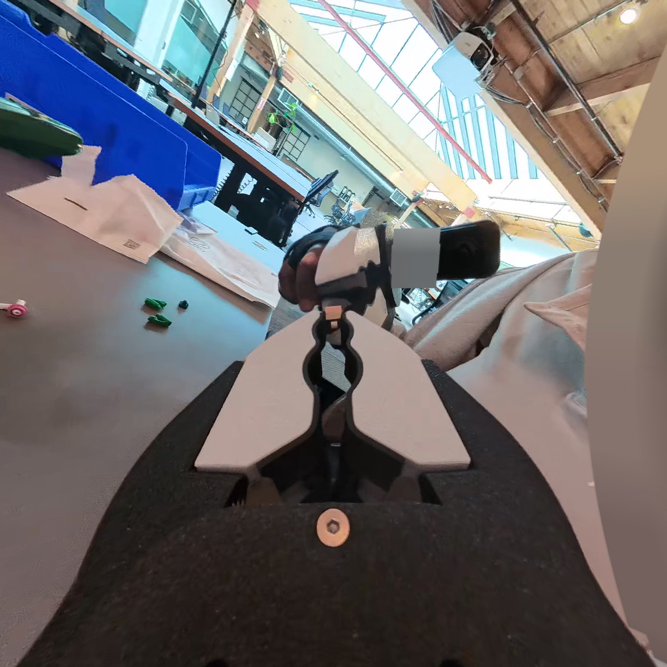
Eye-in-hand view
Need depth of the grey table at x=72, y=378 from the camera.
15.6 centimetres

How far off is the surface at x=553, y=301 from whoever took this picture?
28.2 centimetres

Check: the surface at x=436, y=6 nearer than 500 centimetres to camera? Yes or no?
yes

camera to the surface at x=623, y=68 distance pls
259.8 centimetres

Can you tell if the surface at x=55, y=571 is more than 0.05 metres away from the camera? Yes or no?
yes

